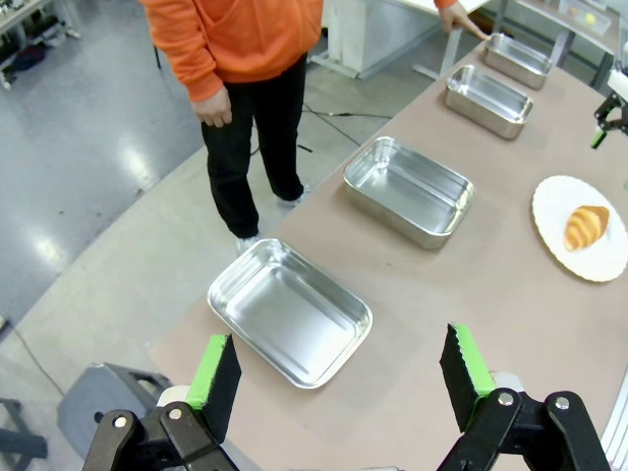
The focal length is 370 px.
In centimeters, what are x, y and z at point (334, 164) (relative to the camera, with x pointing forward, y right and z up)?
(183.7, 10.3, 35.9)

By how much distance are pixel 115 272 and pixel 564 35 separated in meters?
2.470

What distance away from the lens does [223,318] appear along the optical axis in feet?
1.415

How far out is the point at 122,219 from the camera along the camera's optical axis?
5.606 ft

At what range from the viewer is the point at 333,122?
2003mm

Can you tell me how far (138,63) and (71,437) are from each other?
270.9cm

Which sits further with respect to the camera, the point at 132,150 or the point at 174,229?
the point at 132,150

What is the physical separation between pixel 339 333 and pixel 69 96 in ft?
9.873

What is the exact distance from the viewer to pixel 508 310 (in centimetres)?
47.7

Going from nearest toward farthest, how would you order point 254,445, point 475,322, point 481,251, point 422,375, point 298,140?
1. point 254,445
2. point 422,375
3. point 475,322
4. point 481,251
5. point 298,140

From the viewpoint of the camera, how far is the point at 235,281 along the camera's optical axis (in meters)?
0.469

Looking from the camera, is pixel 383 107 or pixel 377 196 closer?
pixel 377 196

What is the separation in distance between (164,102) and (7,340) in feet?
5.675

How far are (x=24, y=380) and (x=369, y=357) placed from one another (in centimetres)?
171.6

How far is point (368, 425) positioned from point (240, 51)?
769mm

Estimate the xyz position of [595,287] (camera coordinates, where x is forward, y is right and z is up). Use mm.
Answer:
(487, 473, -85)

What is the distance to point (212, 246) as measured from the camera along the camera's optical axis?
1615 mm

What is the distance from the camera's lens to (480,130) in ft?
2.216

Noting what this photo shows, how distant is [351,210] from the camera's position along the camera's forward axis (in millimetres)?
570

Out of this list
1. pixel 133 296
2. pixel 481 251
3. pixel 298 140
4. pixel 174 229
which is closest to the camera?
pixel 481 251

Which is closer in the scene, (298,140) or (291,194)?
(291,194)

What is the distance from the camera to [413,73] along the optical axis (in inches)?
88.78

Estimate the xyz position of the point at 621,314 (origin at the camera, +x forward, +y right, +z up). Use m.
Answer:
(0.458, 0.521, -0.132)
